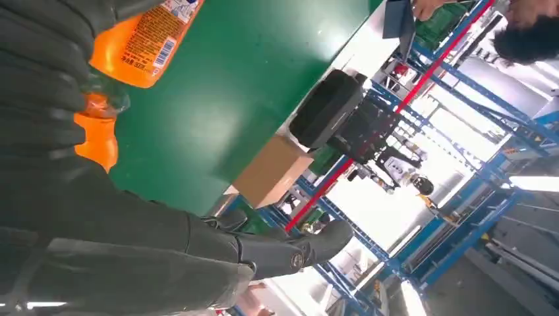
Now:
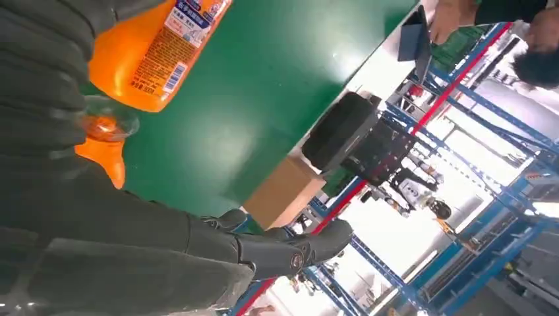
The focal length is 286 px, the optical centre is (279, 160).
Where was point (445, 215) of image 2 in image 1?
[428, 191]
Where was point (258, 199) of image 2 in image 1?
[246, 178]
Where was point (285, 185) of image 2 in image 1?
[273, 163]
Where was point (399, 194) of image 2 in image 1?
[384, 172]
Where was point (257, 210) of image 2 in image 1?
[246, 189]
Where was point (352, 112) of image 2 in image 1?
[338, 91]
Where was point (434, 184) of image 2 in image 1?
[418, 161]
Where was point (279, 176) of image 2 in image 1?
[268, 154]
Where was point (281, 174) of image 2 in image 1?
[269, 152]
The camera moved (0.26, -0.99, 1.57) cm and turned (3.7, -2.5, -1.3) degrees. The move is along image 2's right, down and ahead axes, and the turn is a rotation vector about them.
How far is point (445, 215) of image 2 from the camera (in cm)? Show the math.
In image 1: (428, 191)
Lens distortion: small
Corrected for the turn = (428, 191) rotated by (-3.7, 2.5, 1.3) degrees = (445, 214)
Disparity in y = 214 - 215 = -1 px, too small to triangulate
Depth ≈ 302.3 cm
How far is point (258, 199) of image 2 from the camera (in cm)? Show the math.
In image 1: (246, 178)
Lens distortion: small
Corrected for the turn = (246, 178) rotated by (-3.7, 2.5, 1.3) degrees = (258, 196)
Disparity in y = 196 - 199 = -3 px, too small to triangulate
Depth ≈ 85.7 cm
